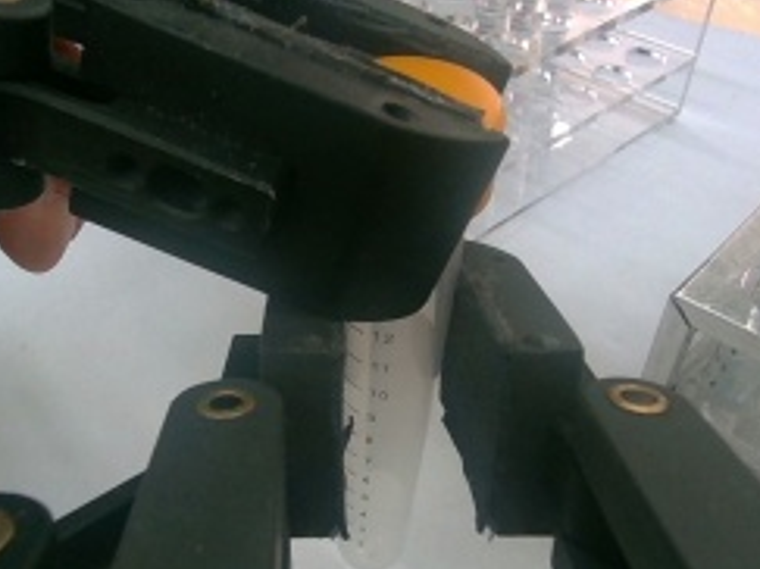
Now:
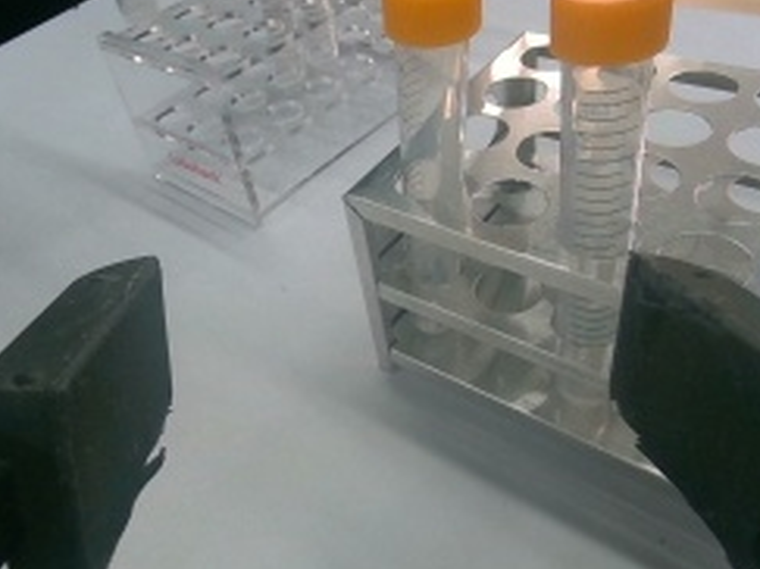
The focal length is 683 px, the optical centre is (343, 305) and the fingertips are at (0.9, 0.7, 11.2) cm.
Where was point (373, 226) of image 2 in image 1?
[703, 336]
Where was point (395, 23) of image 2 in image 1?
out of view
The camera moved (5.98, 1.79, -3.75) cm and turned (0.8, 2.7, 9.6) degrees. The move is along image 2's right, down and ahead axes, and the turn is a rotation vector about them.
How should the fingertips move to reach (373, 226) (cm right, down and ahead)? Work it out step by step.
Same point in image 1: (703, 336)
Lens distortion: small
Without the rotation = (703, 336) rotated by (-0.8, -2.7, -9.6) degrees = (664, 288)
Disparity in x = 664 - 373 = 291 px
Pixels from centre = 664 - 343 = 321 px
Depth = (focal length * move right - pixels from centre * move ahead) / disparity = (683 * 5.98 - 321 * (-3.75)) / 291 = (4084.34 - (-1203.75)) / 291 = 5288.09 / 291 = 18.2 cm
Right of the camera = (x - centre x) * depth / focal length = (373 - 343) * 18.2 / 683 = 0.8 cm
Down from the camera = (y - centre y) * depth / focal length = (226 - 305) * 18.2 / 683 = -2.1 cm
Offset = (right, down, depth) - fingertips = (0.8, -2.1, 18.2) - (0.9, 0.7, 11.2) = (-0.1, -2.8, 7.0) cm
Would closing now pinch that exact spot? no
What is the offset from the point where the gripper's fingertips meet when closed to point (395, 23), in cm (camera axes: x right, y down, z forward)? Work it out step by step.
Same point in image 1: out of view, so can't triangulate
Estimated depth ≈ 14.1 cm
Right of the camera = (x - centre x) * depth / focal length = (395 - 343) * 14.1 / 683 = 1.1 cm
Down from the camera = (y - centre y) * depth / focal length = (23 - 305) * 14.1 / 683 = -5.8 cm
Offset = (right, down, depth) - fingertips = (1.1, -5.8, 14.1) - (0.9, 0.7, 11.2) = (0.2, -6.5, 2.9) cm
Would closing now pinch that exact spot? no
